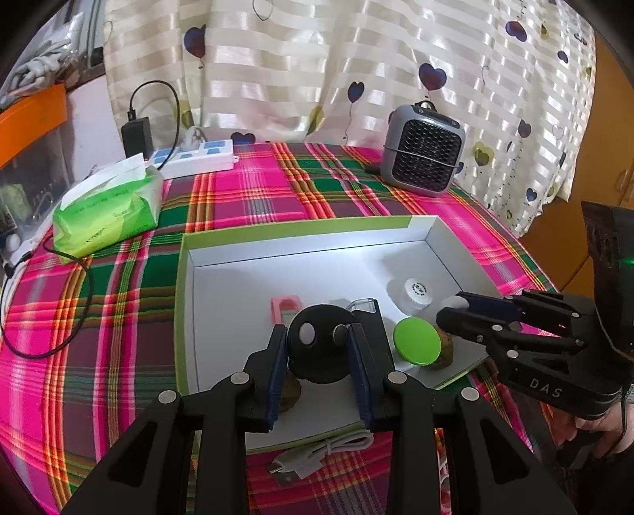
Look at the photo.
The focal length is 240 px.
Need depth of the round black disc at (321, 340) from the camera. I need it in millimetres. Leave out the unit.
115
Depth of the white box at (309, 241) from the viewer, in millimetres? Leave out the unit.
204
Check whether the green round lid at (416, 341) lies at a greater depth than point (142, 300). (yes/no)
No.
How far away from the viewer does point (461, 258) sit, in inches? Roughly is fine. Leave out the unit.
8
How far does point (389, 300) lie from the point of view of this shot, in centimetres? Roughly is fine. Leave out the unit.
19
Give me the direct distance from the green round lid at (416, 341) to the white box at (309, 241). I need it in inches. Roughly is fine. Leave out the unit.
5
